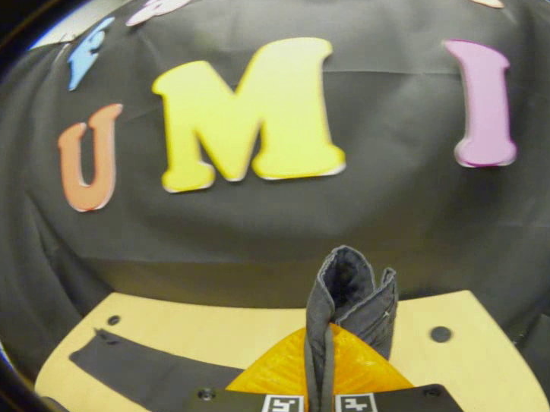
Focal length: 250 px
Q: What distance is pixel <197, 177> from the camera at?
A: Its depth is about 0.497 metres.
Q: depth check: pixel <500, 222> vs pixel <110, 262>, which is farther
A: Pixel <110, 262> is more distant.
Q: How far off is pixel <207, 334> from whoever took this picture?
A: It's 0.493 metres away.
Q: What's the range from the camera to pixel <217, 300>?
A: Roughly 0.600 metres.
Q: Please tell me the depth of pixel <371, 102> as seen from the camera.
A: Around 0.387 metres.
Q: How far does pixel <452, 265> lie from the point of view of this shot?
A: Estimated at 0.466 metres.
